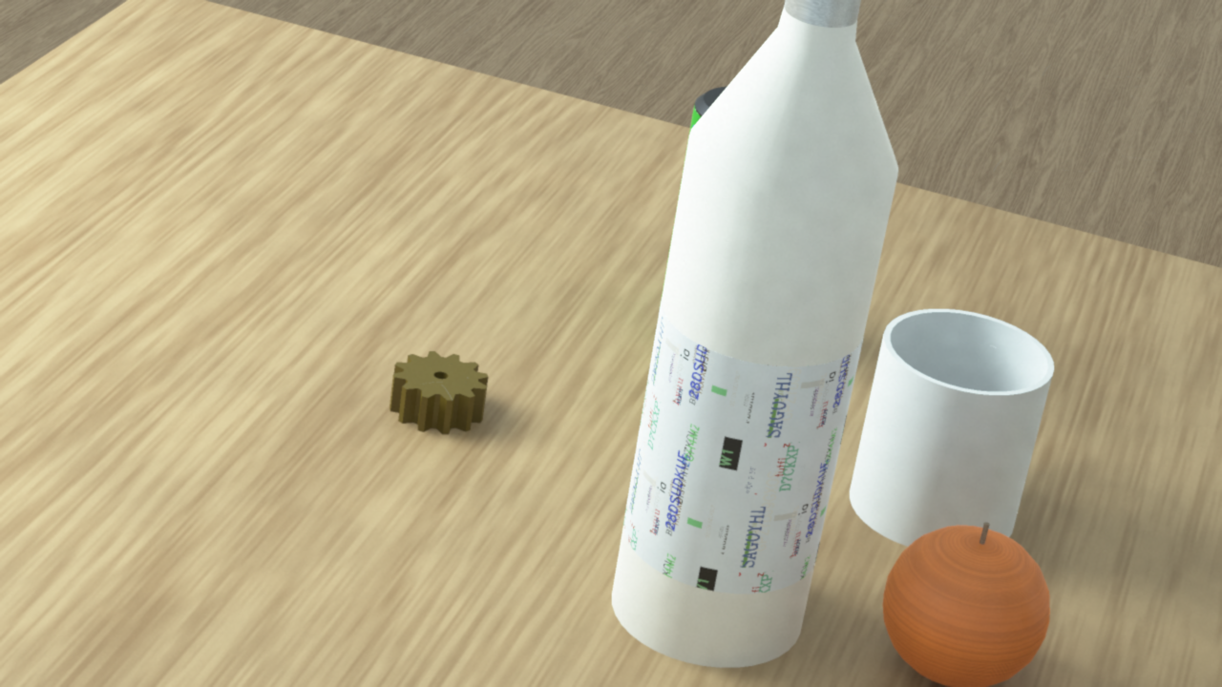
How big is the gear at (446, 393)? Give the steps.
Physical size: about 4.7 cm
Edge pixels: (391, 386), (485, 399)
Size in the image = sqrt((485 - 391)^2 + (399 - 386)^2) = 95 px
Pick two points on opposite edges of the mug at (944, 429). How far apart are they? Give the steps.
Physical size: about 8.1 cm
Edge pixels: (867, 413), (1033, 449)
Size in the image = sqrt((1033 - 867)^2 + (449 - 413)^2) = 170 px
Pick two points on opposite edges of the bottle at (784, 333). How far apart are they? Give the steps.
Physical size: about 8.6 cm
Edge pixels: (660, 312), (860, 346)
Size in the image = sqrt((860 - 660)^2 + (346 - 312)^2) = 203 px
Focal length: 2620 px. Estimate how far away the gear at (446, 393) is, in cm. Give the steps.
Depth = focal length * physical size / size in the image = 2620 * 4.7 / 95 = 129.6 cm
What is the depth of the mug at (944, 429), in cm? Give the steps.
Depth = focal length * physical size / size in the image = 2620 * 8.1 / 170 = 124.8 cm
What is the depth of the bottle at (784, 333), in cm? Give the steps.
Depth = focal length * physical size / size in the image = 2620 * 8.6 / 203 = 111.0 cm
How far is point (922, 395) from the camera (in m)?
1.235
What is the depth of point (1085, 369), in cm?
145.8
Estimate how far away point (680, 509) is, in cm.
113.0
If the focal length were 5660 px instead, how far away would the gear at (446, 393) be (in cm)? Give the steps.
Depth = focal length * physical size / size in the image = 5660 * 4.7 / 95 = 280.0 cm
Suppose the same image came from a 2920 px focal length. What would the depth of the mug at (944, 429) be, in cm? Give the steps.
Depth = focal length * physical size / size in the image = 2920 * 8.1 / 170 = 139.1 cm
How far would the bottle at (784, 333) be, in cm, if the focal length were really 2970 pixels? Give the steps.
Depth = focal length * physical size / size in the image = 2970 * 8.6 / 203 = 125.8 cm
